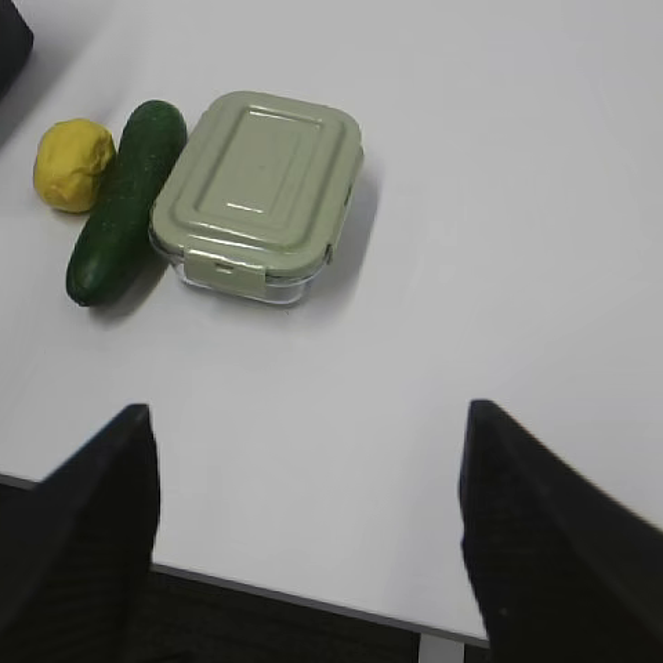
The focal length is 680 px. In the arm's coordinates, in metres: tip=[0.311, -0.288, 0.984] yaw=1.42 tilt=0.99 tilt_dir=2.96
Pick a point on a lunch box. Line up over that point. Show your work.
Lunch box: pixel (258, 187)
Spot straight below the gripper: (282, 625)
Error right in the image ≈ -0.015 m
Error up in the image ≈ 0.222 m
Image right, in the arm's axes = (cos(yaw), sin(yaw)) = (cos(1.42), sin(1.42)) = (0.150, 0.989)
Image up, in the arm's axes = (-sin(yaw), cos(yaw)) = (-0.989, 0.150)
Move = error right × image right + error up × image up = -0.015 × (0.150, 0.989) + 0.222 × (-0.989, 0.150) = (-0.222, 0.018) m
New position = tip + move = (0.311, -0.288) + (-0.222, 0.018) = (0.089, -0.270) m
Distance to move = √((-0.222)² + 0.018²) = 0.223 m
Already lined up (within 0.02 m)? 0.223 ≥ 0.02, so no
